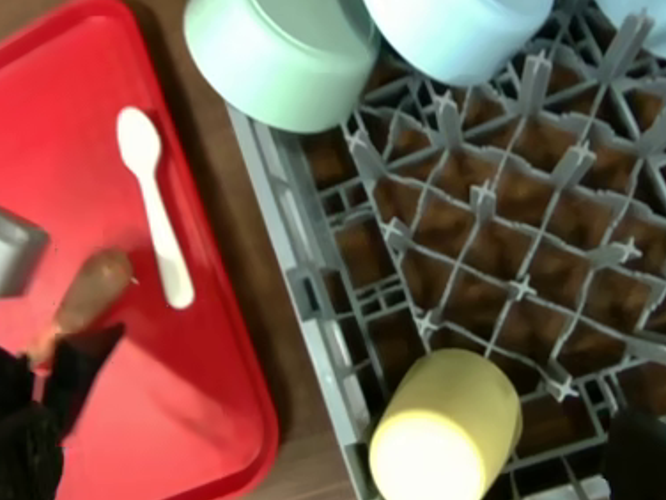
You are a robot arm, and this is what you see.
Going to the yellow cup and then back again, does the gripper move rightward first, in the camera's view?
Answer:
yes
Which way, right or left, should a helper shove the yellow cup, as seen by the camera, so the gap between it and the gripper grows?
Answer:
right
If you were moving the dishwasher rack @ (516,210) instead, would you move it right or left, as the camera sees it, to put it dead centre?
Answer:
left
